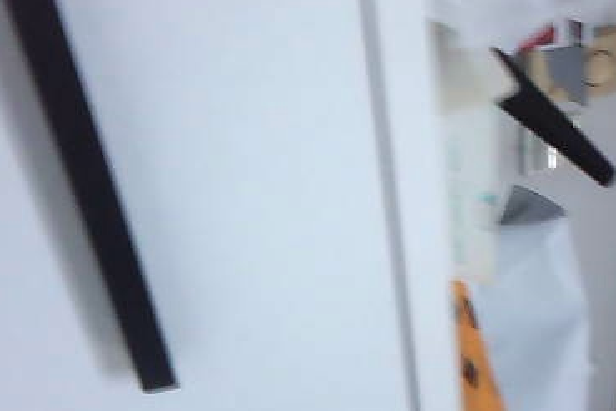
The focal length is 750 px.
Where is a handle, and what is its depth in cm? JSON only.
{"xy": [85, 175], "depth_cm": 23.3}
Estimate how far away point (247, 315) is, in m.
0.282
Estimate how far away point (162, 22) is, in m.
0.227
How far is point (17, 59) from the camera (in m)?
0.225
